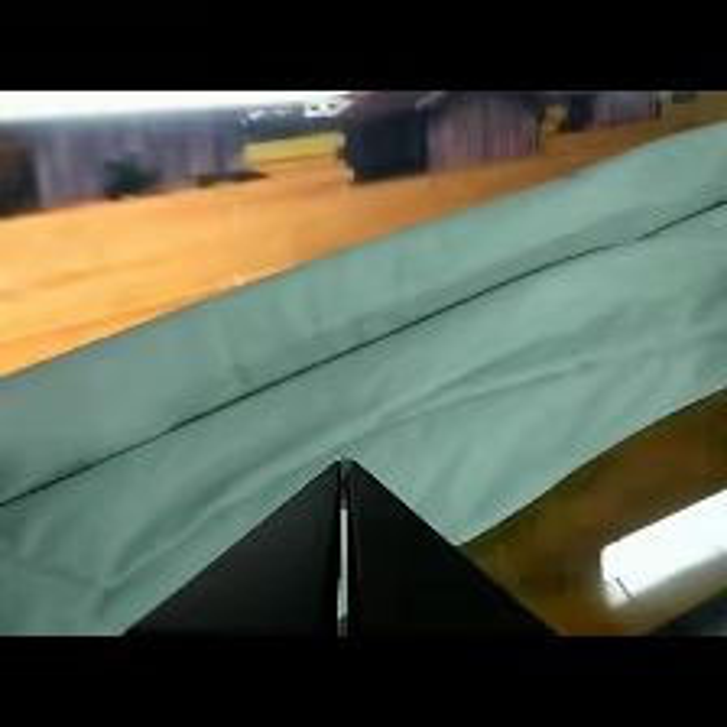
For this image, determine the depth of point (254, 436).
[A] 85.4cm
[B] 137.6cm
[C] 33.0cm
[D] 53.1cm
Answer: C
Depth estimate for point (689, 387), please.
[A] 46.0cm
[B] 27.1cm
Answer: A
Please identify which of point (546, 303) and point (76, 384) is nearest the camera.
[A] point (76, 384)
[B] point (546, 303)
Answer: A
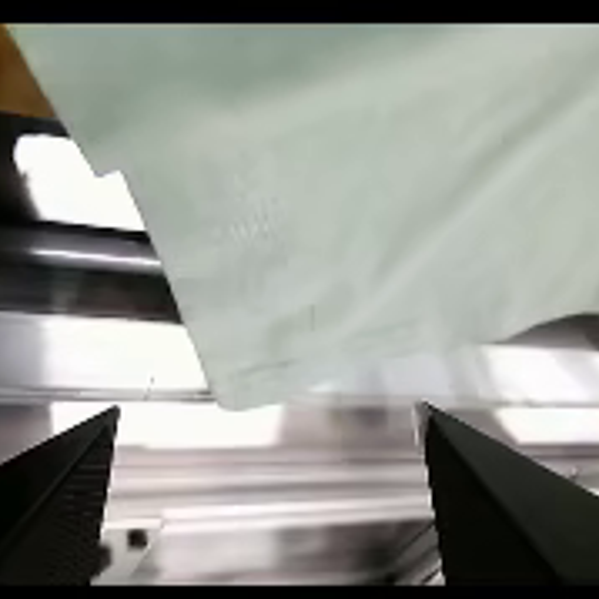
For this image, determine the depth of point (513, 262).
[A] 15.4cm
[B] 108.5cm
[C] 56.6cm
[D] 29.6cm
Answer: D
Depth estimate for point (573, 235), please.
[A] 11.3cm
[B] 46.8cm
[C] 18.1cm
[D] 29.1cm
Answer: D
Please identify which of point (11, 138) and point (299, 289) is nearest the camera.
[A] point (299, 289)
[B] point (11, 138)
Answer: B
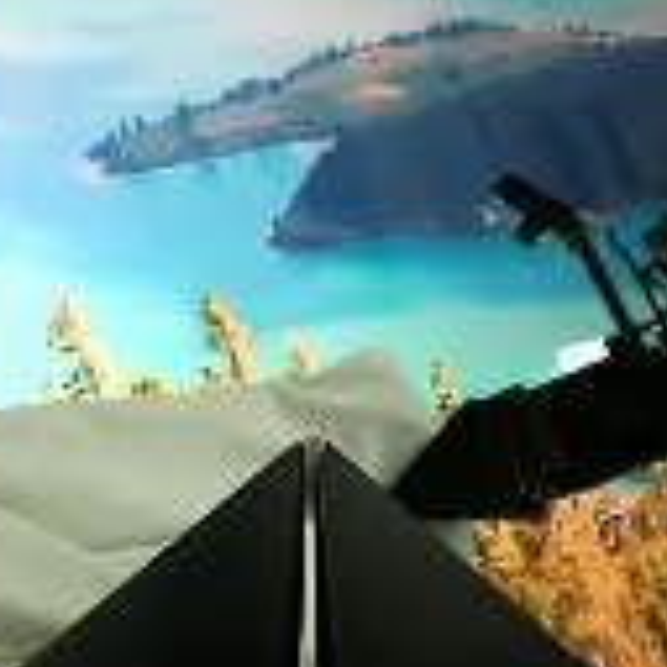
For this image, determine the depth of point (375, 438).
[A] 273.3cm
[B] 64.6cm
[C] 562.1cm
[D] 132.9cm
Answer: B
Depth estimate for point (386, 307), please.
[A] 40.3cm
[B] 69.7cm
Answer: B
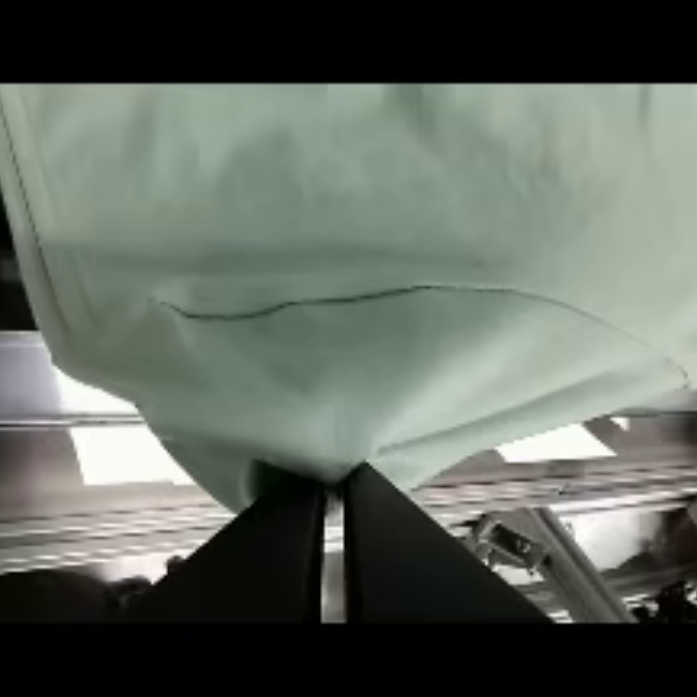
For this image, determine the depth of point (200, 528).
[A] 70.4cm
[B] 34.7cm
Answer: B
Depth estimate for point (46, 361), please.
[A] 216.1cm
[B] 106.6cm
[C] 26.0cm
[D] 52.6cm
Answer: C
